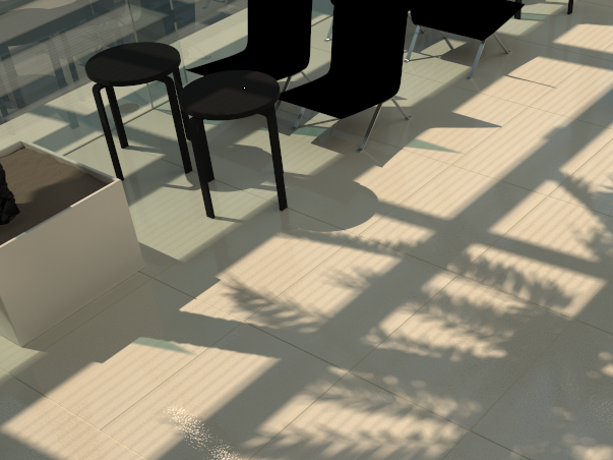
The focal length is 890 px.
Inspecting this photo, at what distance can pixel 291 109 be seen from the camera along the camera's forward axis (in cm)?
786

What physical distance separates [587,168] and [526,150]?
1.69 feet

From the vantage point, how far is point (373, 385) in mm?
4870

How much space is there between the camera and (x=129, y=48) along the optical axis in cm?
712

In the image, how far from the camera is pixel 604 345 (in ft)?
16.3

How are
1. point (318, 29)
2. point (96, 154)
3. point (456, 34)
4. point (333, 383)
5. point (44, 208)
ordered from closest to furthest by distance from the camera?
point (333, 383), point (44, 208), point (96, 154), point (456, 34), point (318, 29)

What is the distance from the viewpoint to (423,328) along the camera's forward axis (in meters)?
5.25

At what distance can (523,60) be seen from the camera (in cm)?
828

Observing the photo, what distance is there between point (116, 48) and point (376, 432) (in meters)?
3.90

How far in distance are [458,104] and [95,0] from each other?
294 centimetres

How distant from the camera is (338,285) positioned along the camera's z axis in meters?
5.69

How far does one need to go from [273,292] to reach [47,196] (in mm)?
1469

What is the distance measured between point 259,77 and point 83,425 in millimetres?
2804

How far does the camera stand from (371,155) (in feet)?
23.2

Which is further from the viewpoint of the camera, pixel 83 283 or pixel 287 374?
pixel 83 283

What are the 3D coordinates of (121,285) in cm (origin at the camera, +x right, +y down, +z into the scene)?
(-120, 37, 592)

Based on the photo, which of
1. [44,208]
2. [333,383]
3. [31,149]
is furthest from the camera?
[31,149]

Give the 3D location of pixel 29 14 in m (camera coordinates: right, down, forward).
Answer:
(-1.96, -1.48, 6.99)

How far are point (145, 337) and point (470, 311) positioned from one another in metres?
1.97

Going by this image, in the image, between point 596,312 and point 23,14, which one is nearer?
point 596,312

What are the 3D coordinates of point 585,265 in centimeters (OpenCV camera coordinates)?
(178, 21, 563)

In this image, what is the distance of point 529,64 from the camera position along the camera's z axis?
8205 millimetres

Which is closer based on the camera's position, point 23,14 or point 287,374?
point 287,374
